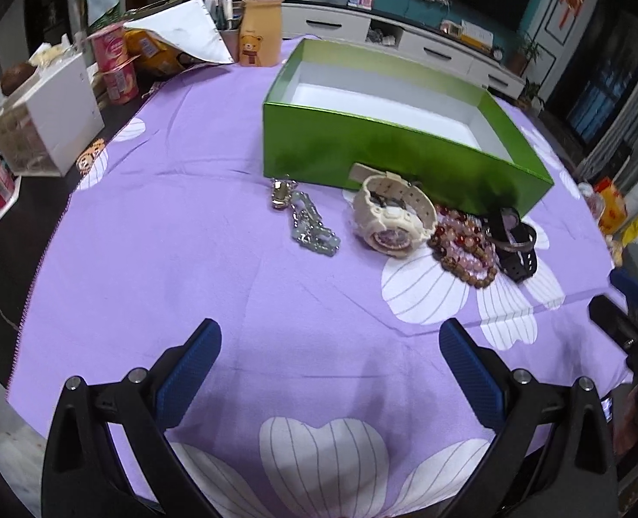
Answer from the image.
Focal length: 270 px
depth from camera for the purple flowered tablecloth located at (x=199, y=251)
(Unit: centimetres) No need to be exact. 18
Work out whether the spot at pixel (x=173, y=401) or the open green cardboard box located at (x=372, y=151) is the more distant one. open green cardboard box located at (x=372, y=151)
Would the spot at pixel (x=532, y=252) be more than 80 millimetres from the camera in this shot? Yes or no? yes
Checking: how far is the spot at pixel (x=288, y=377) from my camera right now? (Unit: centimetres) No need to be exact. 15
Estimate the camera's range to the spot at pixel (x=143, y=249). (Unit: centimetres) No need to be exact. 17
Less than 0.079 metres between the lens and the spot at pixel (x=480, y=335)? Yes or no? no
